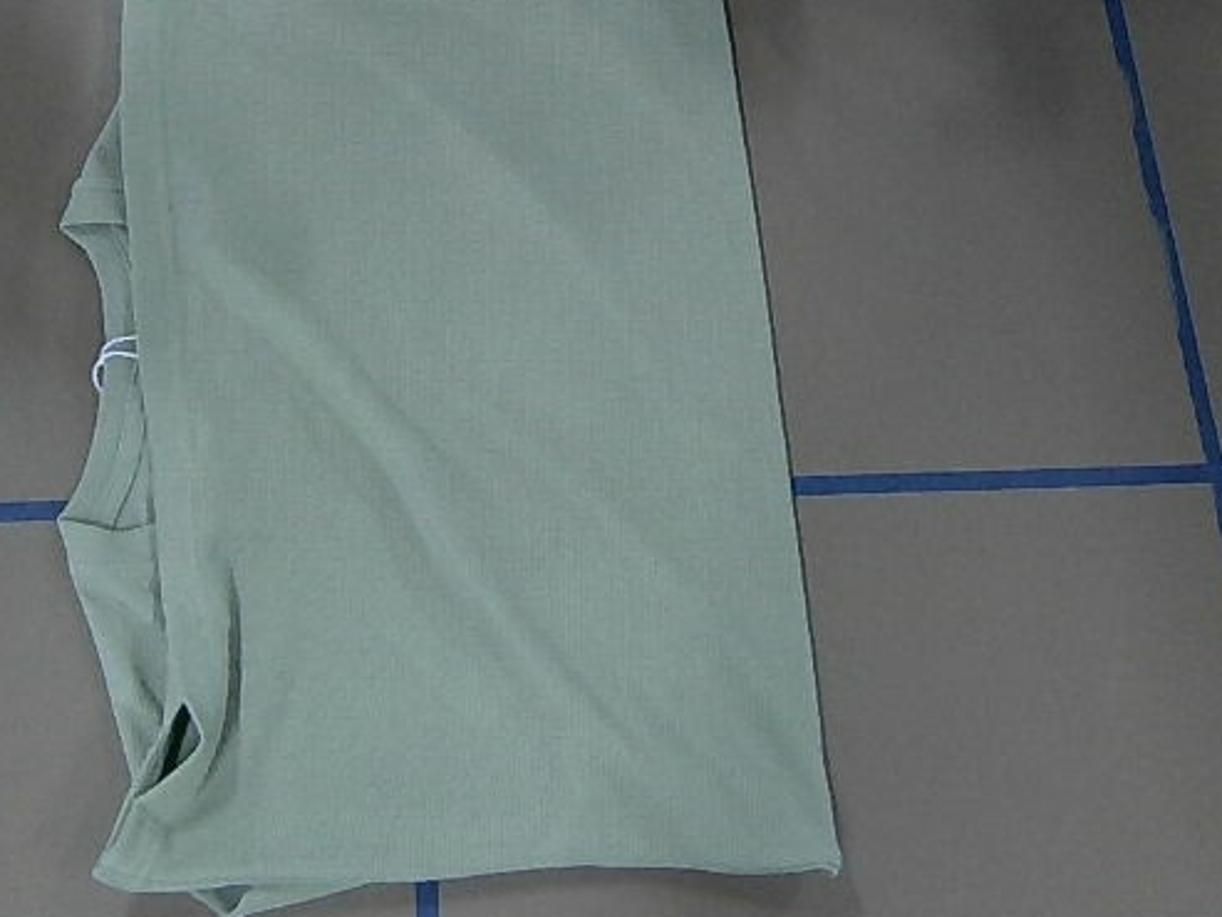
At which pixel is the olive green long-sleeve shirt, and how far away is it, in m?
(432, 494), 0.808 m
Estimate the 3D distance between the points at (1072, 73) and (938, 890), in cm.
44.9
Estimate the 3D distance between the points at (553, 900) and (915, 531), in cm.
24.8
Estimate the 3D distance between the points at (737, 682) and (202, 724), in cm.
24.3
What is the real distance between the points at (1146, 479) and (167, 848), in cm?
49.9
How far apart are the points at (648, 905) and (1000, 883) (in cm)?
16.0
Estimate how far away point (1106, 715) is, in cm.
80.8
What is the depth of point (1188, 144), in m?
0.93
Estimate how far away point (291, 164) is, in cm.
89.4
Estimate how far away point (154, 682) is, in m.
0.78
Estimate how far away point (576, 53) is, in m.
0.92
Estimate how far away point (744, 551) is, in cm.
81.6
